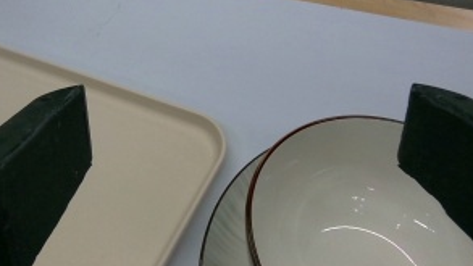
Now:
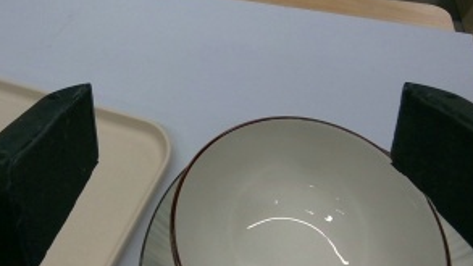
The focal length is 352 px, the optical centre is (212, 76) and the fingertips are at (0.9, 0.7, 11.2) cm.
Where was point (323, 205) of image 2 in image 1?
[400, 216]
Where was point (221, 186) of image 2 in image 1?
[292, 186]
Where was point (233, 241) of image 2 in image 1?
[300, 250]
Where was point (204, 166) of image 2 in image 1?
[276, 163]
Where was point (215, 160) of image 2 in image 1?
[288, 157]
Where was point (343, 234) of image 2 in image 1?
[425, 251]
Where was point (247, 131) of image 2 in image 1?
[324, 127]
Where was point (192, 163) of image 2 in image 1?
[268, 157]
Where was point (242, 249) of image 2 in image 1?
[311, 259]
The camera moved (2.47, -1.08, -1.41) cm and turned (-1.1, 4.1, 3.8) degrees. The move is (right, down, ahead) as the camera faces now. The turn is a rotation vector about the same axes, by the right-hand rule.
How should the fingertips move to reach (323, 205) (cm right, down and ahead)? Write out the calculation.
In image 1: (400, 216)
Lens distortion: small
Corrected for the turn = (400, 216) rotated by (1.1, -4.1, -3.8) degrees = (376, 192)
Parallax in x = 376 − 323 = 53 px
Pixels from centre = 376 − 212 = 164 px
Depth = (focal length × move right − pixels from centre × move ahead) / parallax = (352 × 2.47 − 164 × (-1.41)) / 53 = (869.44 − (-231.24)) / 53 = 1100.68 / 53 = 20.8 cm
Right of the camera = (x − centre x) × depth / focal length = (323 − 212) × 20.8 / 352 = 6.6 cm
Down from the camera = (y − centre y) × depth / focal length = (205 − 76) × 20.8 / 352 = 7.6 cm
From the fingertips = (right, down, depth) − fingertips = (6.6, 7.6, 20.8) − (0.9, 0.7, 11.2) = (5.7, 6.9, 9.6) cm
Between the fingers? no
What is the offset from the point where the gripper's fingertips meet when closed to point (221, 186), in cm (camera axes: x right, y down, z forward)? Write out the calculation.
In image 1: (292, 186)
Lens distortion: small
Corrected for the turn = (292, 186) rotated by (1.1, -4.1, -3.8) degrees = (272, 173)
Parallax in x = 272 − 221 = 51 px
Pixels from centre = 272 − 212 = 60 px
Depth = (focal length × move right − pixels from centre × move ahead) / parallax = (352 × 2.47 − 60 × (-1.41)) / 51 = (869.44 − (-84.6)) / 51 = 954.04 / 51 = 18.7 cm
Right of the camera = (x − centre x) × depth / focal length = (221 − 212) × 18.7 / 352 = 0.5 cm
Down from the camera = (y − centre y) × depth / focal length = (186 − 76) × 18.7 / 352 = 5.8 cm
From the fingertips = (right, down, depth) − fingertips = (0.5, 5.8, 18.7) − (0.9, 0.7, 11.2) = (-0.4, 5.1, 7.5) cm
Between the fingers? no
